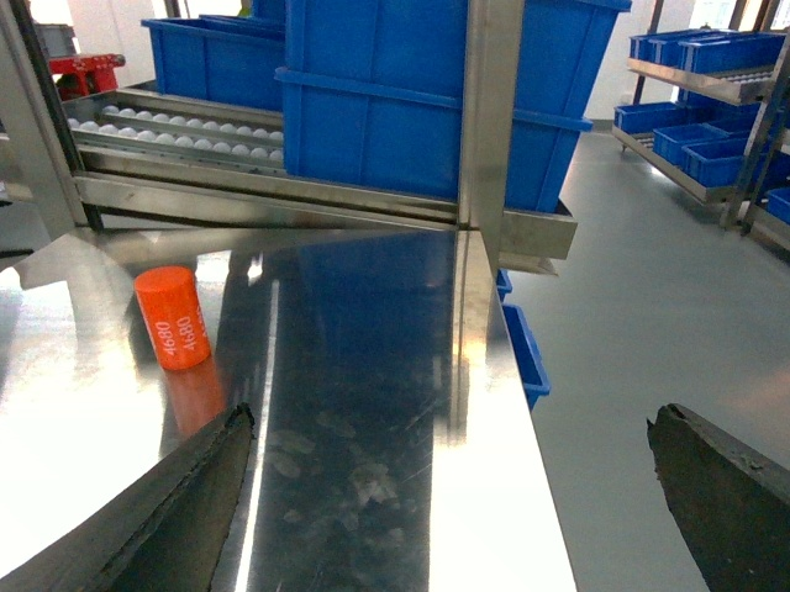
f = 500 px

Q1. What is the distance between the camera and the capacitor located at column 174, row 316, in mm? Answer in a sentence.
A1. It's about 419 mm away.

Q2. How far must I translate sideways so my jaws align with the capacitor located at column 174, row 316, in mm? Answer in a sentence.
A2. It's 207 mm left.

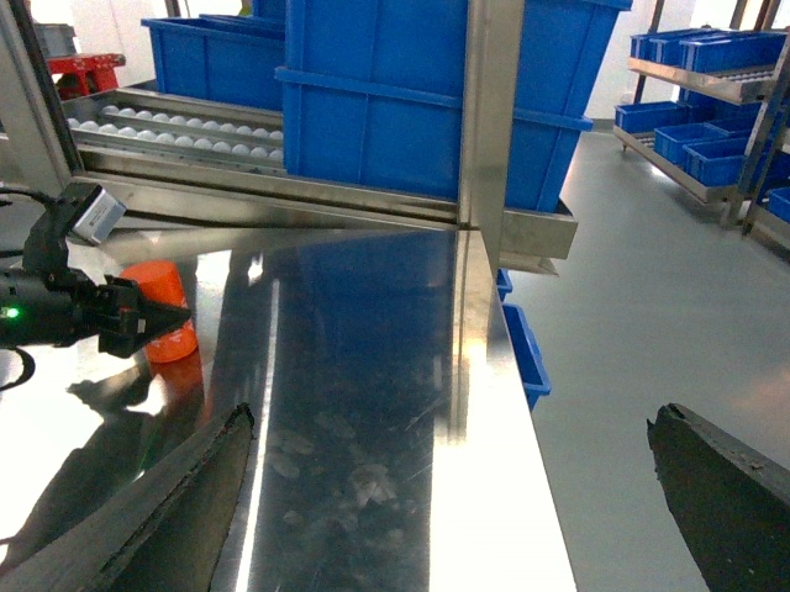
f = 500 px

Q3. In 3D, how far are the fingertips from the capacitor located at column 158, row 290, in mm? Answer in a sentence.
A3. I'd put it at 377 mm.

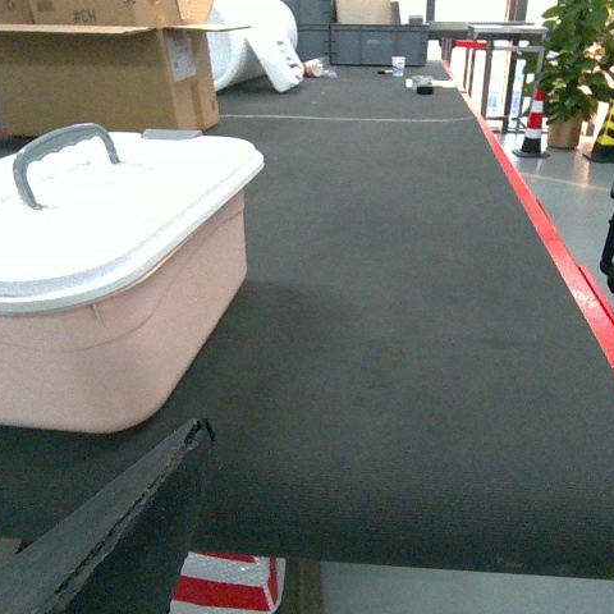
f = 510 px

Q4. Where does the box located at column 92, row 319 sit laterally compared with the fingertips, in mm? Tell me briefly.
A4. 185 mm left, approximately.

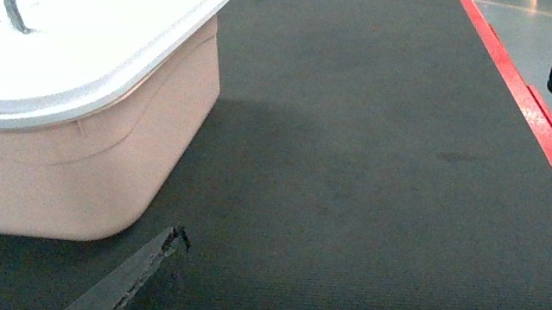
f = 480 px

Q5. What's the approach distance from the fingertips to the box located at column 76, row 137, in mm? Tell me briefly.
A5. Close to 199 mm.

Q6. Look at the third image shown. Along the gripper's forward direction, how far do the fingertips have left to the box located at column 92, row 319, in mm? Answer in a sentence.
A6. That'd be 198 mm.

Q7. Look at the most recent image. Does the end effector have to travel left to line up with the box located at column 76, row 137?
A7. yes

